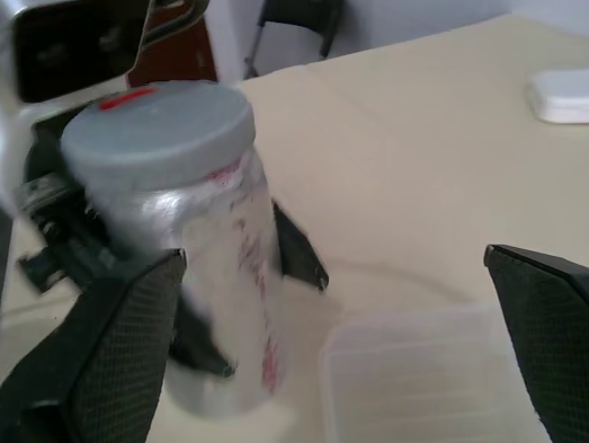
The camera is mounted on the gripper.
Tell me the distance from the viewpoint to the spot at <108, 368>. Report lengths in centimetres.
6.4 cm.
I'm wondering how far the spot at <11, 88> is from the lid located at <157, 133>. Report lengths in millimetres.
51 mm.
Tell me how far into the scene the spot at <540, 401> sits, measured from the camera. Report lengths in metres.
0.079 m.
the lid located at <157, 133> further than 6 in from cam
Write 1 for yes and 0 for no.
0
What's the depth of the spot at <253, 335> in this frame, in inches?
5.8 in.
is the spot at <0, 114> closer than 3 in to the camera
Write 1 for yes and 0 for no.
0
